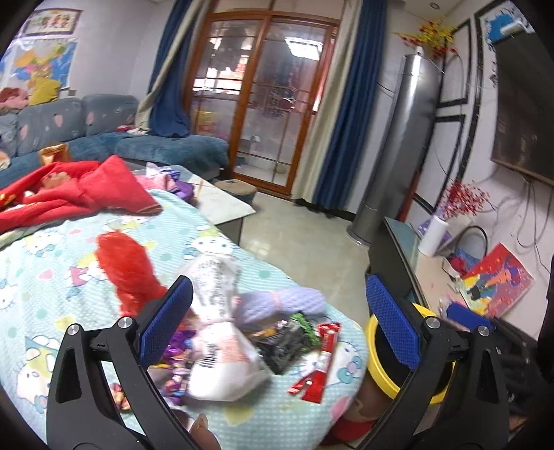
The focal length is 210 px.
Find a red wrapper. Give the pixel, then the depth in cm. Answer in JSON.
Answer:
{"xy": [319, 363], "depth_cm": 19.4}

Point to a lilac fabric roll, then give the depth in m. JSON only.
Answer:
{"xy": [280, 305], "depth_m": 0.249}

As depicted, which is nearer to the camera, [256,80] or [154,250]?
[154,250]

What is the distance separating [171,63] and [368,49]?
6.932ft

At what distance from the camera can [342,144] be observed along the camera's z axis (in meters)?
1.779

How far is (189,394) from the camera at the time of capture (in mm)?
121

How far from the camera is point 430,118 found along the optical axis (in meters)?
1.331

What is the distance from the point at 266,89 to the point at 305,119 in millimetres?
593

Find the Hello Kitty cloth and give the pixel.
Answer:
[69,294]

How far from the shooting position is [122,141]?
1.552 metres

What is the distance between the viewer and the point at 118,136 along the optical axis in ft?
5.334

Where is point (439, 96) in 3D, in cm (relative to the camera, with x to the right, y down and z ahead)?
(147.7, -112.6, 125.6)

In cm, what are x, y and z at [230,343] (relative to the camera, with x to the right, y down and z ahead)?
(-4.0, 10.4, 15.6)

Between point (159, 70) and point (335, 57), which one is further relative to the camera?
point (159, 70)

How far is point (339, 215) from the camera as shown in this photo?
2194mm

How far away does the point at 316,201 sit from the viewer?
2.064 meters

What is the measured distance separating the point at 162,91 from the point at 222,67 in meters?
0.783

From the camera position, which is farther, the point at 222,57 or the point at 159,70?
the point at 222,57

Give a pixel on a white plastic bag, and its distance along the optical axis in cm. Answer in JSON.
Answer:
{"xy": [221, 360], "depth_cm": 14.2}

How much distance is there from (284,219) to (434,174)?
1356 mm

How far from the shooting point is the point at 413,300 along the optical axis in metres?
0.636
